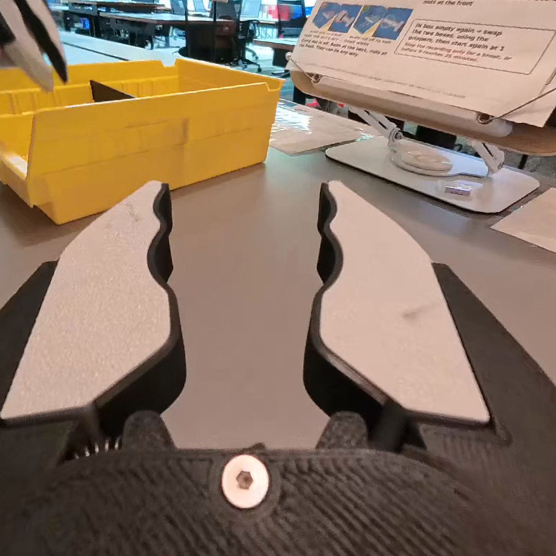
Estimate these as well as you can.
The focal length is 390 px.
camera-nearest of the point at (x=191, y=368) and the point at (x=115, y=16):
point at (x=191, y=368)
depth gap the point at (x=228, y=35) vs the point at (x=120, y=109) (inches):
119
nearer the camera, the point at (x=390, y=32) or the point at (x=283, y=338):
point at (x=283, y=338)
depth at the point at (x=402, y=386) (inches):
3
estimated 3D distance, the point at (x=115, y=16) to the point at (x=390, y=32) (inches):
151
